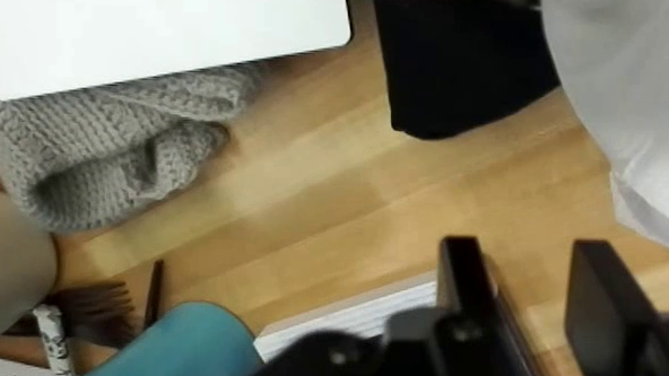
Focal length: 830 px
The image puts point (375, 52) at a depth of 40.2 cm.
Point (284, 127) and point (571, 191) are 15.0 cm apart.
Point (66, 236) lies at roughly 52.5 cm from the camera.
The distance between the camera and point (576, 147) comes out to 37.6 cm.
